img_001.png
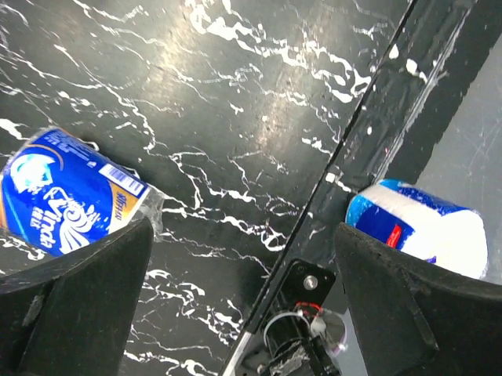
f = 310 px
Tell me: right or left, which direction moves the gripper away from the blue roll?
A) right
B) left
A)
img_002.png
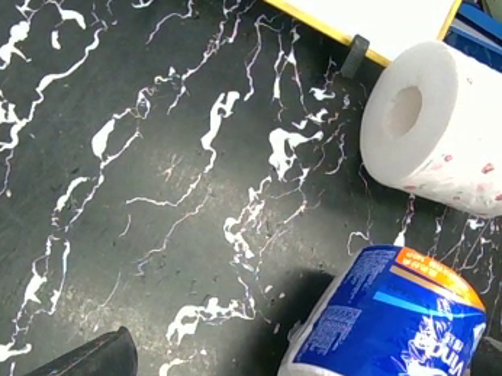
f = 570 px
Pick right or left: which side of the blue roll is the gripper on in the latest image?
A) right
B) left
B)
